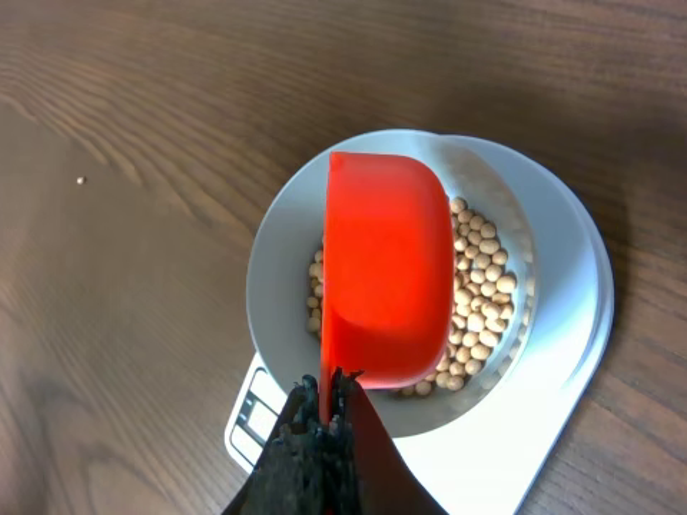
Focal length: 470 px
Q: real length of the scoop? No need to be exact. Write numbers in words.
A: Six centimetres
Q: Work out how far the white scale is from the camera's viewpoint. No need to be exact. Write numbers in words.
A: Twenty centimetres
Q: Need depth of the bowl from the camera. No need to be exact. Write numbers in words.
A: Twenty-two centimetres
